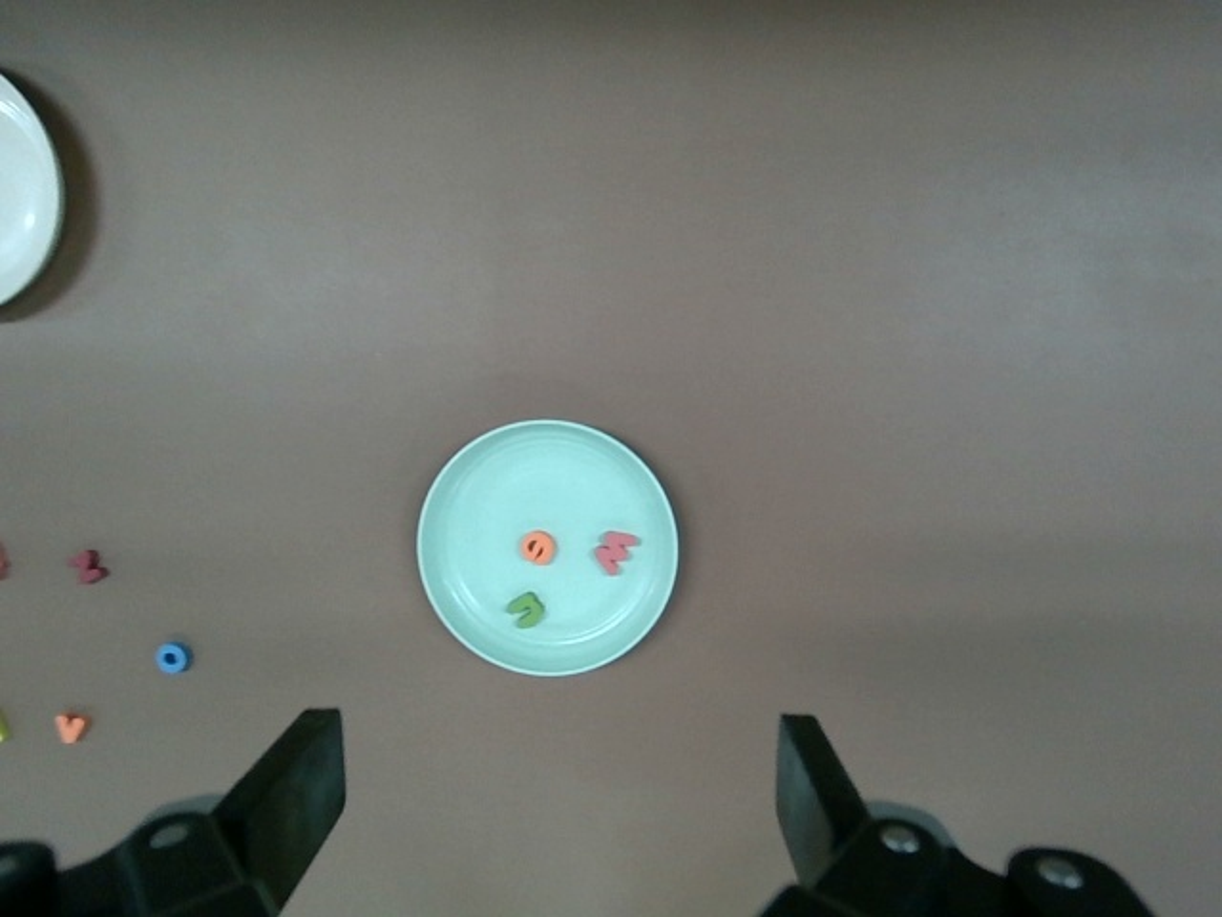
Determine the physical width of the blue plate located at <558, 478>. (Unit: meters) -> Roughly 0.198 m
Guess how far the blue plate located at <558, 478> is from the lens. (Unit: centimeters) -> Roughly 56.9 cm
